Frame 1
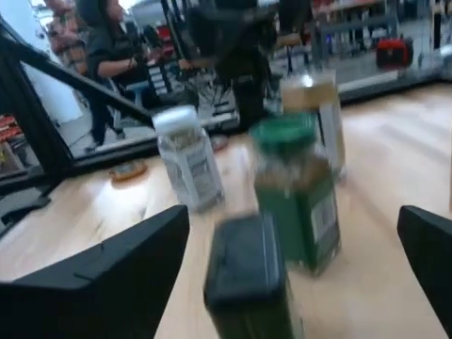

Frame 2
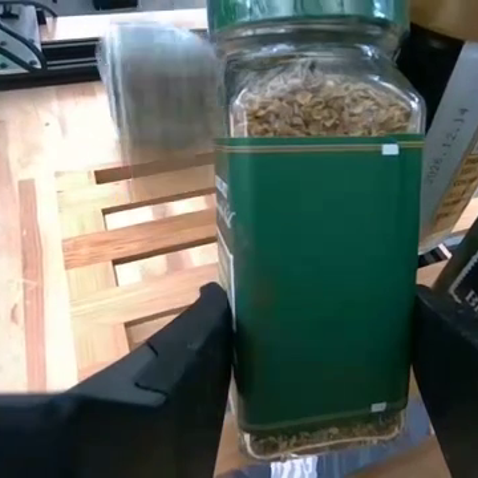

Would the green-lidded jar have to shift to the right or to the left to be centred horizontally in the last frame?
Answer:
Left.
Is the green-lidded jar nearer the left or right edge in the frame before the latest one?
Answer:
Right.
